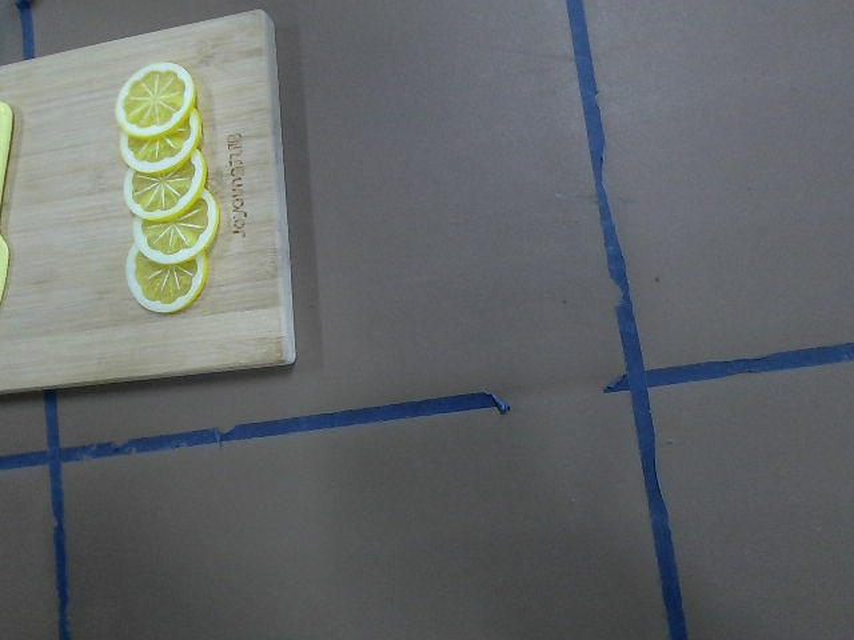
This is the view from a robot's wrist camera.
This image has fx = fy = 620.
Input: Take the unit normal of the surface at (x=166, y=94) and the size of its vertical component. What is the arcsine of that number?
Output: around 83 deg
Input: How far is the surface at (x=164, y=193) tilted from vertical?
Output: around 83 deg
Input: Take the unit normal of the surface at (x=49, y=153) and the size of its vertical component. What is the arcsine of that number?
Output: around 89 deg
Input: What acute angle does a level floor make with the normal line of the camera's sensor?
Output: around 78 deg
